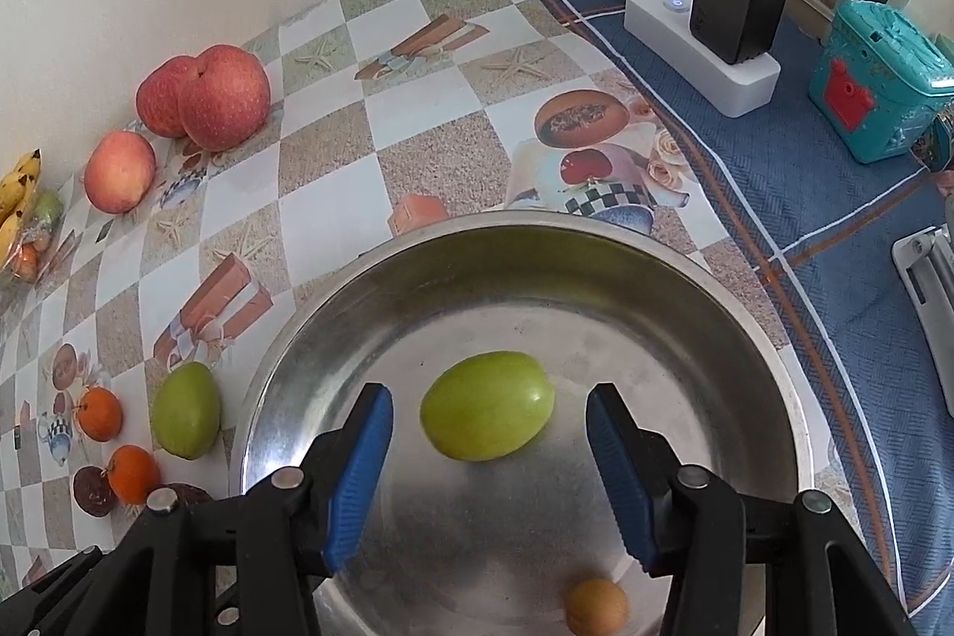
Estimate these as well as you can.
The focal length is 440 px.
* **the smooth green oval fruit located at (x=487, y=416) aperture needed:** 49 mm
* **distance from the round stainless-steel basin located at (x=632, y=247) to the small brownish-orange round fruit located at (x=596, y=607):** 137 mm
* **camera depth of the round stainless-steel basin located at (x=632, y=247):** 164 mm
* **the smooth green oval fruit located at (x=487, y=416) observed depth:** 147 mm
